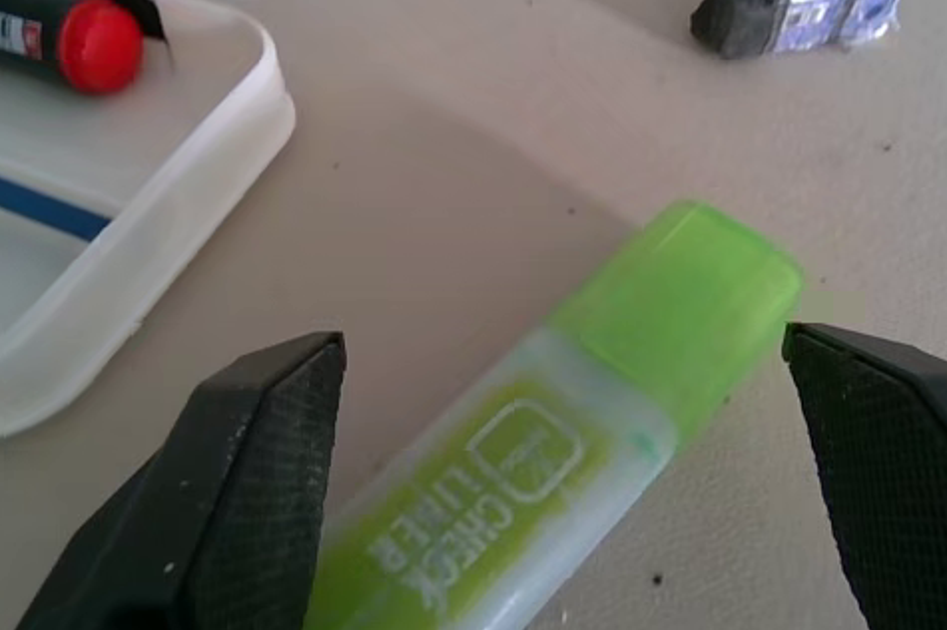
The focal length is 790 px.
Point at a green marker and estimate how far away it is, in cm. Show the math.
Location: (557, 429)
Opposite edges: (431, 425), (583, 560)
Apparent span = sqrt((583 - 431)**2 + (560 - 425)**2) = 203 px
Real span ~ 2.6 cm
Depth = focal length * real span / apparent span = 790 * 2.6 / 203 = 10.1 cm
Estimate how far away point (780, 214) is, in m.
0.15
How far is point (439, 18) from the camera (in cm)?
18.3
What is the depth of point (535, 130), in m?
0.16
